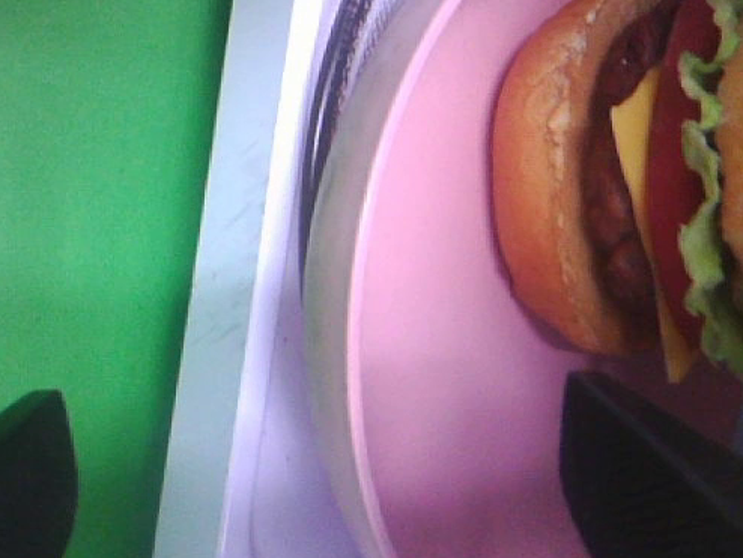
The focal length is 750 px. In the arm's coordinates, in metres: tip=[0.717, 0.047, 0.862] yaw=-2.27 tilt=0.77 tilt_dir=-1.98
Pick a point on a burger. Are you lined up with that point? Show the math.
Burger: at (639, 136)
Where the gripper would land if it went straight down: (40, 317)
Offset right in the image ≈ 0.095 m
Offset up in the image ≈ 0.046 m
Image right, in the arm's axes = (cos(yaw), sin(yaw)) = (cos(-2.27), sin(-2.27)) = (-0.644, -0.765)
Image up, in the arm's axes = (-sin(yaw), cos(yaw)) = (0.765, -0.644)
Move = offset right * image right + offset up * image up = 0.095 * (-0.644, -0.765) + 0.046 * (0.765, -0.644) = (-0.026, -0.102) m
New position = tip + move = (0.717, 0.047) + (-0.026, -0.102) = (0.691, -0.055) m
Distance to move = sqrt((-0.026)^2 + (-0.102)^2) = 0.105 m
Lined up (within 0.02 m)? 0.105 >= 0.02, so no
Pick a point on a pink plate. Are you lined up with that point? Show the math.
Pink plate: at (438, 381)
Where the gripper would land if it went straight down: (40, 317)
Offset right in the image ≈ 0.083 m
Offset up in the image ≈ -0.021 m
Image right, in the arm's axes = (cos(yaw), sin(yaw)) = (cos(-2.27), sin(-2.27)) = (-0.644, -0.765)
Image up, in the arm's axes = (-sin(yaw), cos(yaw)) = (0.765, -0.644)
Move = offset right * image right + offset up * image up = 0.083 * (-0.644, -0.765) + (-0.021) * (0.765, -0.644) = (-0.070, -0.050) m
New position = tip + move = (0.717, 0.047) + (-0.070, -0.050) = (0.647, -0.003) m
Distance to move = sqrt((-0.070)^2 + (-0.050)^2) = 0.086 m
Lined up (within 0.02 m)? 0.086 >= 0.02, so no
